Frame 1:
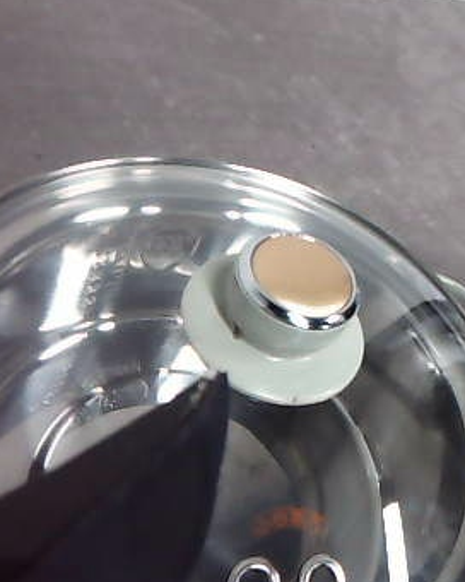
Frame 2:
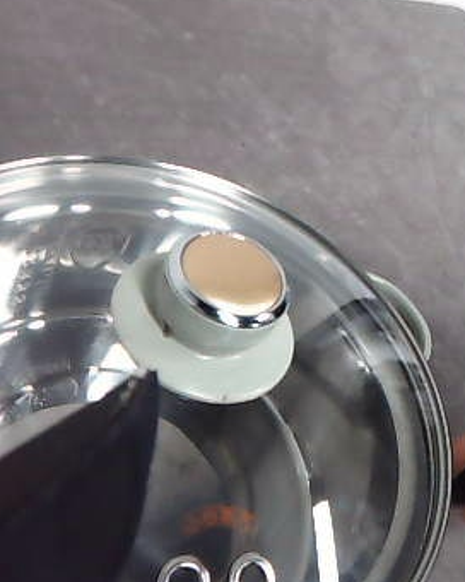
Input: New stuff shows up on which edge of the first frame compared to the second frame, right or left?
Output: Left.
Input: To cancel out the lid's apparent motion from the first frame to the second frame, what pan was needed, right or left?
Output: Left.
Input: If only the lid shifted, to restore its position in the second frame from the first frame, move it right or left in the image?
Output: Left.
